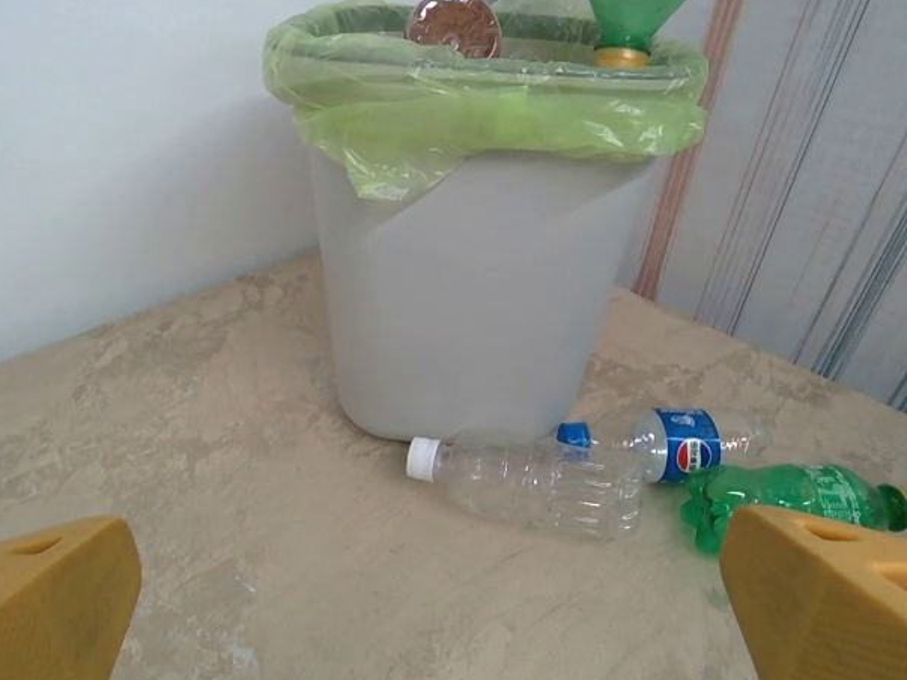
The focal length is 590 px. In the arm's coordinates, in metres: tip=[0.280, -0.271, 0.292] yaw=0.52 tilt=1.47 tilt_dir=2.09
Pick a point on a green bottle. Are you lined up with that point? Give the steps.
Green bottle: at (828, 491)
Going straight down, the gripper lands: below the picture
Error right in the picture ≈ 0.277 m
Error up in the picture ≈ 0.210 m
Picture right, in the arm's axes = (cos(yaw), sin(yaw)) = (cos(0.52), sin(0.52)) = (0.868, 0.497)
Picture up, in the arm's axes = (-sin(yaw), cos(yaw)) = (-0.497, 0.868)
Move = error right × picture right + error up × picture up = 0.277 × (0.868, 0.497) + 0.210 × (-0.497, 0.868) = (0.136, 0.320) m
Goal = tip + move = (0.280, -0.271) + (0.136, 0.320) = (0.416, 0.049) m
Distance to move = √(0.136² + 0.320²) = 0.348 m
Lined up (within 0.02 m)? 0.348 ≥ 0.02, so no
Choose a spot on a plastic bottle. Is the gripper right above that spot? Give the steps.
Plastic bottle: at (504, 476)
Going straight down, the gripper lands: below the picture
Error right in the picture ≈ 0.064 m
Error up in the picture ≈ 0.224 m
Picture right, in the arm's axes = (cos(yaw), sin(yaw)) = (cos(0.52), sin(0.52)) = (0.868, 0.497)
Picture up, in the arm's axes = (-sin(yaw), cos(yaw)) = (-0.497, 0.868)
Move = error right × picture right + error up × picture up = 0.064 × (0.868, 0.497) + 0.224 × (-0.497, 0.868) = (-0.056, 0.226) m
Goal = tip + move = (0.280, -0.271) + (-0.056, 0.226) = (0.224, -0.045) m
Distance to move = √((-0.056)² + 0.226²) = 0.233 m
Lined up (within 0.02 m)? 0.233 ≥ 0.02, so no
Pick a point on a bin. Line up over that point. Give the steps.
Bin: at (480, 184)
Going straight down, the gripper lands: below the picture
Error right in the picture ≈ 0.031 m
Error up in the picture ≈ 0.256 m
Picture right, in the arm's axes = (cos(yaw), sin(yaw)) = (cos(0.52), sin(0.52)) = (0.868, 0.497)
Picture up, in the arm's axes = (-sin(yaw), cos(yaw)) = (-0.497, 0.868)
Move = error right × picture right + error up × picture up = 0.031 × (0.868, 0.497) + 0.256 × (-0.497, 0.868) = (-0.100, 0.238) m
Goal = tip + move = (0.280, -0.271) + (-0.100, 0.238) = (0.180, -0.033) m
Distance to move = √((-0.100)² + 0.238²) = 0.258 m
Lined up before the move (within 0.02 m)? 0.258 ≥ 0.02, so no
